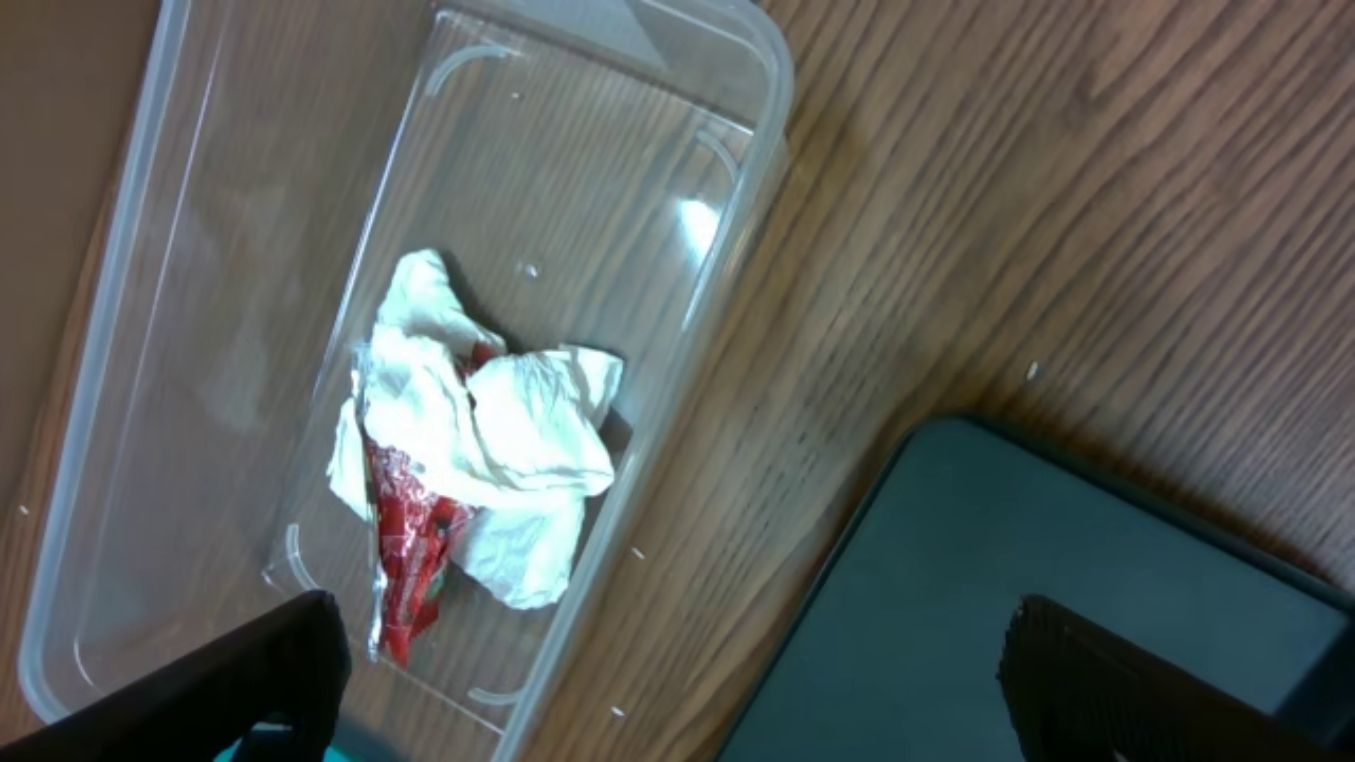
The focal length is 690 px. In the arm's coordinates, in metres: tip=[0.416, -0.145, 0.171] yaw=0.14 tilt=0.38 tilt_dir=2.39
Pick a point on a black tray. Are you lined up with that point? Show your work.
Black tray: pixel (932, 583)
Where the gripper would land: (787, 408)
Gap right in the picture ≈ 0.056 m
Gap up in the picture ≈ -0.063 m
Picture right, in the arm's axes = (cos(yaw), sin(yaw)) = (cos(0.14), sin(0.14)) = (0.990, 0.140)
Picture up, in the arm's axes = (-sin(yaw), cos(yaw)) = (-0.140, 0.990)
Move = gap right × picture right + gap up × picture up = 0.056 × (0.990, 0.140) + (-0.063) × (-0.140, 0.990) = (0.064, -0.055) m
Target = tip + move = (0.416, -0.145) + (0.064, -0.055) = (0.480, -0.200) m
Length of the move = √(0.064² + (-0.055)²) = 0.084 m
Lined up (within 0.02 m)? 0.084 ≥ 0.02, so no
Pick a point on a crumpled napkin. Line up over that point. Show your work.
Crumpled napkin: pixel (498, 454)
Where the gripper would land: (787, 408)
Gap right in the picture ≈ -0.106 m
Gap up in the picture ≈ -0.016 m
Picture right, in the arm's axes = (cos(yaw), sin(yaw)) = (cos(0.14), sin(0.14)) = (0.990, 0.140)
Picture up, in the arm's axes = (-sin(yaw), cos(yaw)) = (-0.140, 0.990)
Move = gap right × picture right + gap up × picture up = -0.106 × (0.990, 0.140) + (-0.016) × (-0.140, 0.990) = (-0.103, -0.031) m
Target = tip + move = (0.416, -0.145) + (-0.103, -0.031) = (0.313, -0.176) m
Length of the move = √((-0.103)² + (-0.031)²) = 0.108 m
Lined up to begin with (within 0.02 m)? 0.108 ≥ 0.02, so no
